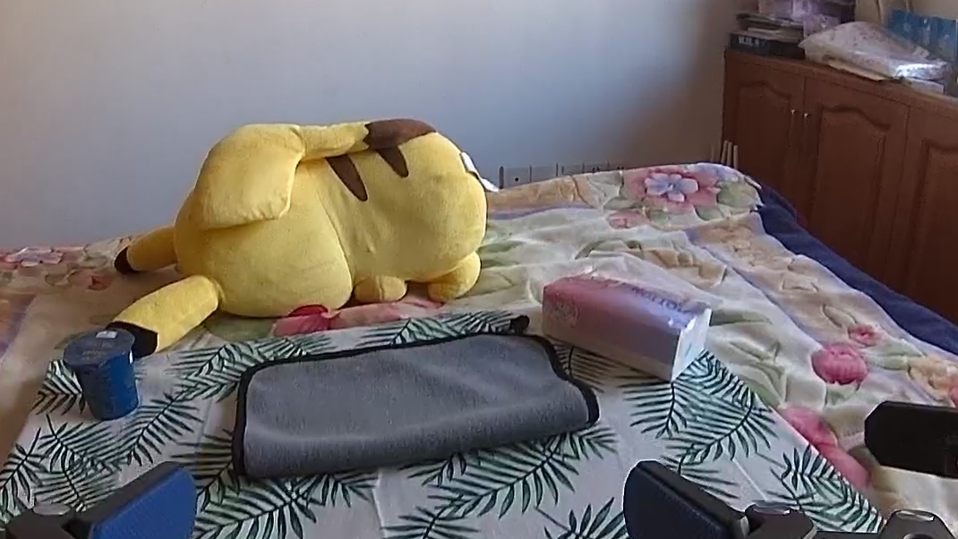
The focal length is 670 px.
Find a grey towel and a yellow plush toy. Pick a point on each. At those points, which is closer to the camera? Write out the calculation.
Grey towel: pixel (440, 397), depth ≈ 57.3 cm
Yellow plush toy: pixel (296, 216), depth ≈ 76.1 cm
Compare the depths: 57.3 < 76.1
Closer: grey towel
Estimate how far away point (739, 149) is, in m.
1.861
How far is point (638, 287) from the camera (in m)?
0.644
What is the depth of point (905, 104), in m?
1.159
